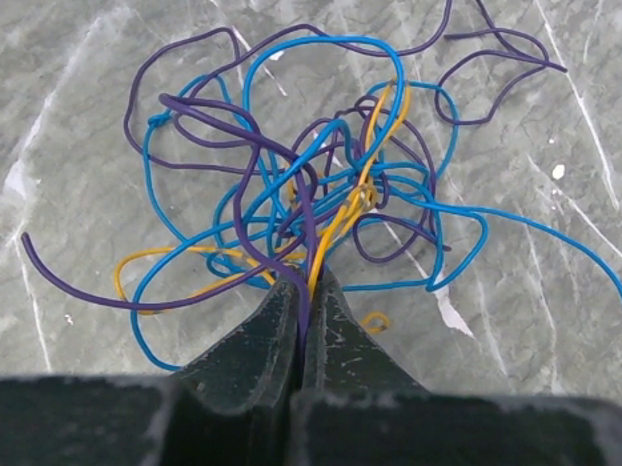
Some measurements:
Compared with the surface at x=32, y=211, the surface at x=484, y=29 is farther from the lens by 46mm.
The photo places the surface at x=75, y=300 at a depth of 226mm.
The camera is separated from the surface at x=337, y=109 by 258mm.
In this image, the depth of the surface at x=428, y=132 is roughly 260mm.
